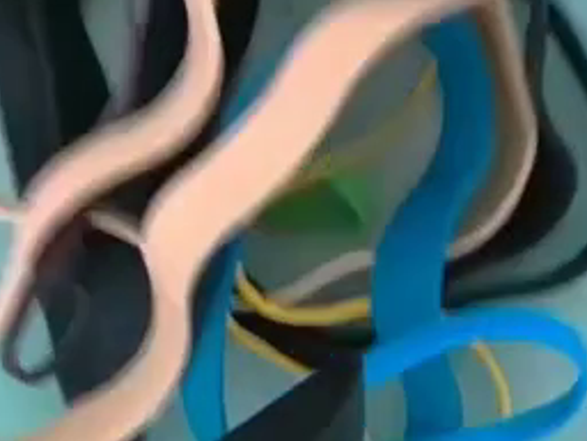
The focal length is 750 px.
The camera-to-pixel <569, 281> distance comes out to 157 mm.
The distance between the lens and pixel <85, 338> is 167 mm.
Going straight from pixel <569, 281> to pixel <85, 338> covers 107 mm.
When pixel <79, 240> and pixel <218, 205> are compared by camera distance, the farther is pixel <79, 240>.
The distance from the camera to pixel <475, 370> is 162 mm.
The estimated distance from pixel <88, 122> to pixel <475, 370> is 100 mm.
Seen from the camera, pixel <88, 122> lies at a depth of 166 mm.
